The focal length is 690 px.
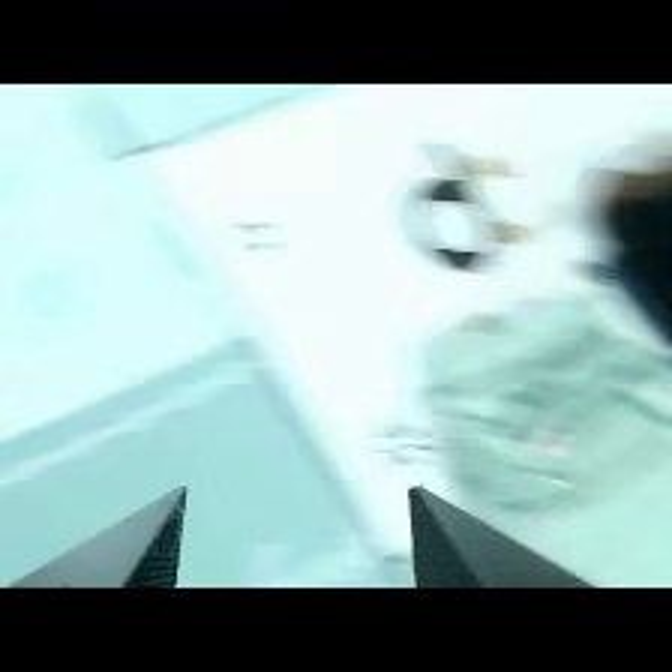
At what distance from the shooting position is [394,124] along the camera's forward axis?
494 millimetres

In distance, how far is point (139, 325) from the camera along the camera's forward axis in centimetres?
41.5

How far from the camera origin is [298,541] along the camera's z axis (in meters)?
0.41

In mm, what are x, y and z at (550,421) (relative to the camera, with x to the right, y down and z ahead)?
(174, 32, 463)

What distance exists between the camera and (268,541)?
0.41m

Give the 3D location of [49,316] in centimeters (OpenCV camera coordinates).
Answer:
(-14.2, -3.3, 40.2)

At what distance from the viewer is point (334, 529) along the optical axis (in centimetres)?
41.9

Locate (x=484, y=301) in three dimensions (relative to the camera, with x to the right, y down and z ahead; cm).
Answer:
(13.4, -5.0, 47.9)

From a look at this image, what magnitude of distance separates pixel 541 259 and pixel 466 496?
0.612ft

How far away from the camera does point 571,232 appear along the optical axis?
513 millimetres

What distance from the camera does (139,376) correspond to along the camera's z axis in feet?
1.34

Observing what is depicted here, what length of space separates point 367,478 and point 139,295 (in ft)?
0.59

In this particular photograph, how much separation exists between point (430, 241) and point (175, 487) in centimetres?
24.3

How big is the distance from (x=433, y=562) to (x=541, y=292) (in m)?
0.36

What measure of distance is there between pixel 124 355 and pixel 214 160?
0.15 meters

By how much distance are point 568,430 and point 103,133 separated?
362 millimetres

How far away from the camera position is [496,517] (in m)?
0.44

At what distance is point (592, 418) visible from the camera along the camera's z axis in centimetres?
47.1
